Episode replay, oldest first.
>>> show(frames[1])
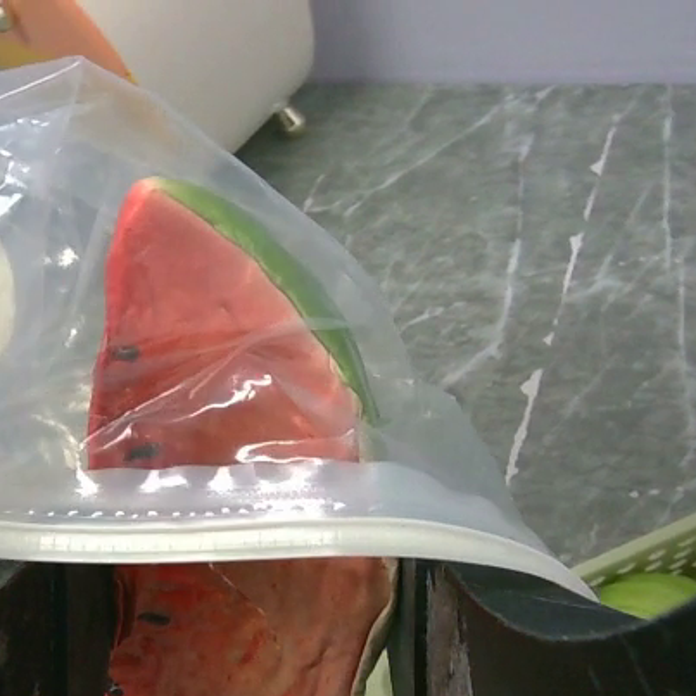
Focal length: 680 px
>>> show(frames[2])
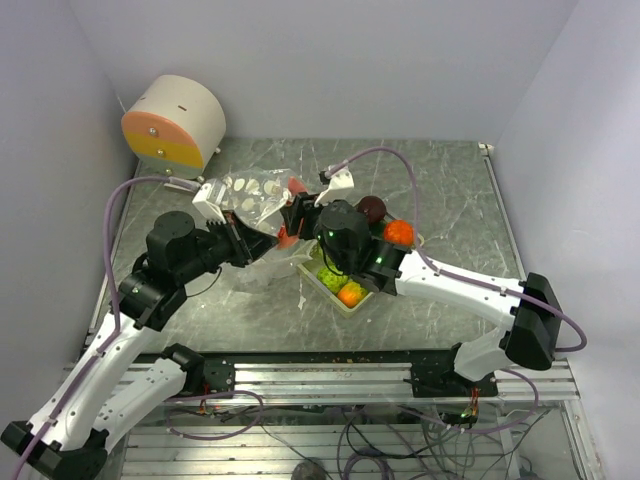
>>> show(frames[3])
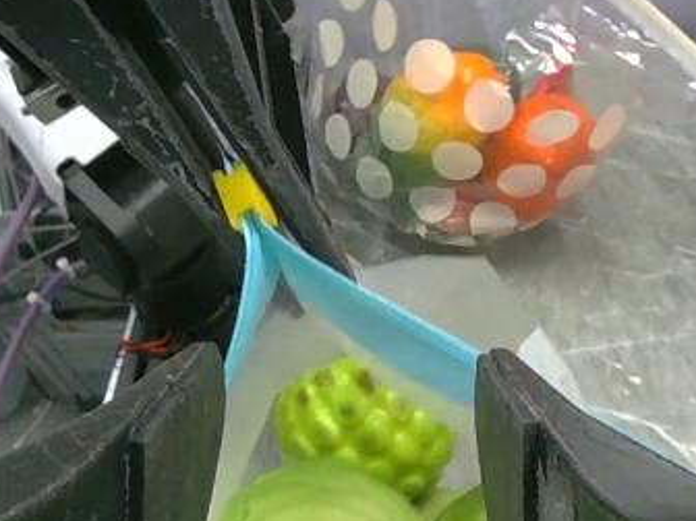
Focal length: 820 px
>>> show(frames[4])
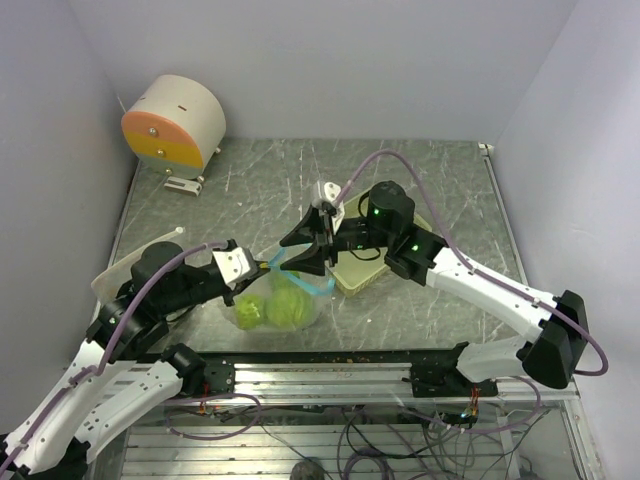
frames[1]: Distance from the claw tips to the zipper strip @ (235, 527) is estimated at 4 cm.
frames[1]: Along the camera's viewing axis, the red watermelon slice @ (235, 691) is 13 cm out.
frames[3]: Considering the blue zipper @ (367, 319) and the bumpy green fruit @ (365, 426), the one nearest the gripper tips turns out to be the blue zipper.
